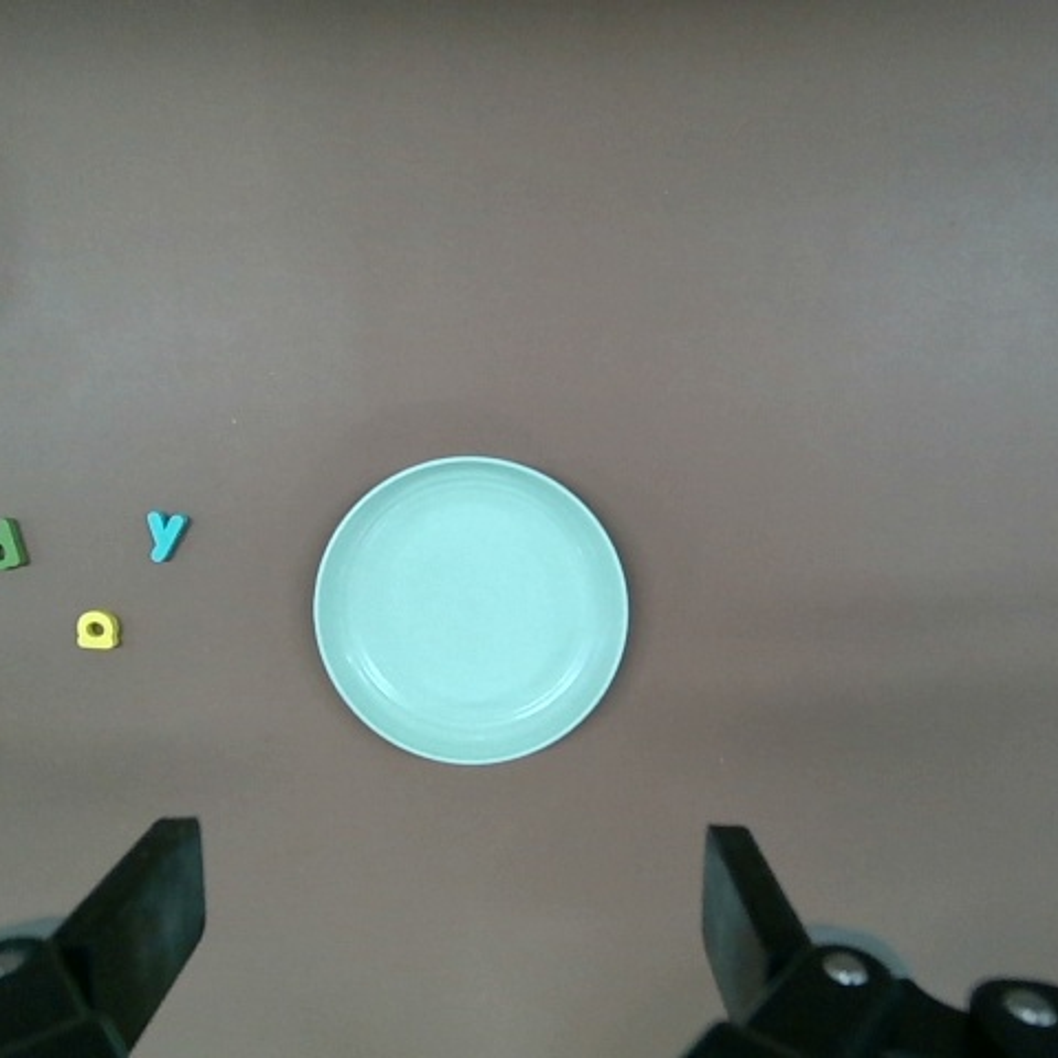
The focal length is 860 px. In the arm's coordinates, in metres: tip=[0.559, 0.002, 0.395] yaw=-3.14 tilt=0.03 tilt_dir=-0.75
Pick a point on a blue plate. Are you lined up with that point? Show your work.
Blue plate: at (470, 585)
Going straight down, the gripper lands at: (509, 567)
Gap right in the picture ≈ -0.026 m
Gap up in the picture ≈ -0.011 m
Picture right, in the arm's axes = (cos(yaw), sin(yaw)) = (cos(-3.14), sin(-3.14)) = (-1.000, -0.002)
Picture up, in the arm's axes = (-sin(yaw), cos(yaw)) = (0.002, -1.000)
Move = gap right × picture right + gap up × picture up = -0.026 × (-1.000, -0.002) + (-0.011) × (0.002, -1.000) = (0.026, 0.011) m
Goal = tip + move = (0.559, 0.002) + (0.026, 0.011) = (0.585, 0.013) m
Distance to move = √(0.026² + 0.011²) = 0.028 m
Lined up (within 0.02 m)? 0.028 ≥ 0.02, so no
